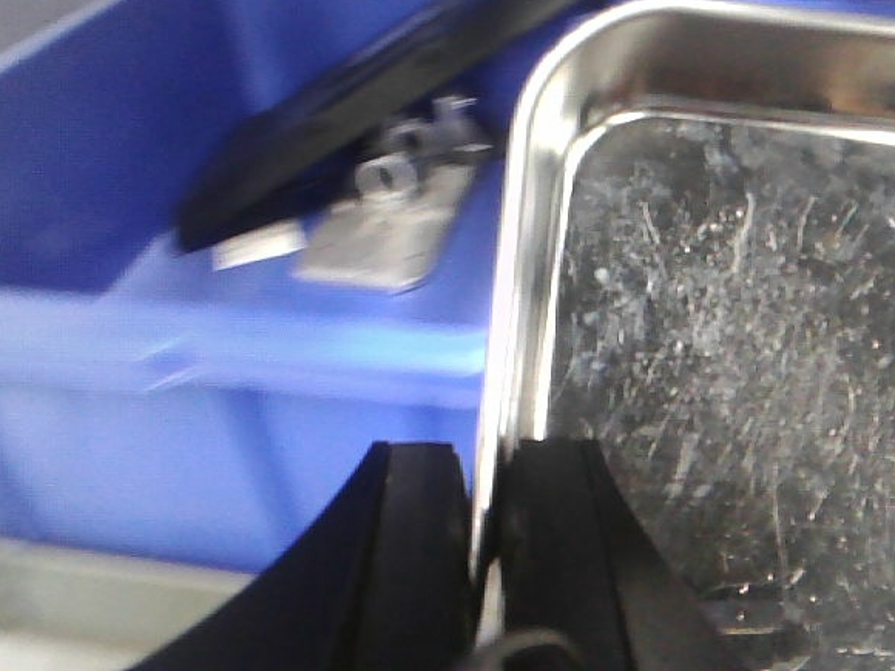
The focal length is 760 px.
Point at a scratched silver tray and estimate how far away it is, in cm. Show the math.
Position in the image: (741, 269)
Opposite edges: (729, 3), (729, 591)
Size in pixels = 591 - 3 = 588 px
True size ~ 10.2 cm
Depth = focal length * true size / size in pixels = 760 * 10.2 / 588 = 13.2 cm
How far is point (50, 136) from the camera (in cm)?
46.3
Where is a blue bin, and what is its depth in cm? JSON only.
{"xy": [185, 407], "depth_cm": 29.4}
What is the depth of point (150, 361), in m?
0.256
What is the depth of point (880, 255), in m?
0.143
